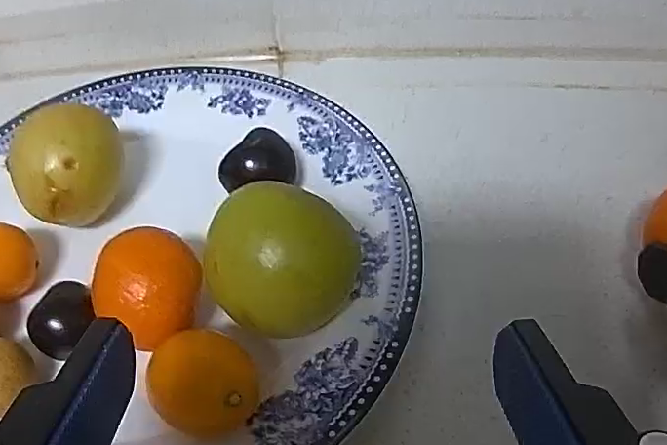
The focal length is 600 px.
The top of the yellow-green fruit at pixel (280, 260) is 1.9 inches above the counter.
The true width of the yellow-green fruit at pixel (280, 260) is 1.8 inches.
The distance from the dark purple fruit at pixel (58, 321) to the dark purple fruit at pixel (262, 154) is 3.8 inches.
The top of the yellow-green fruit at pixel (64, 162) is 1.9 inches above the counter.
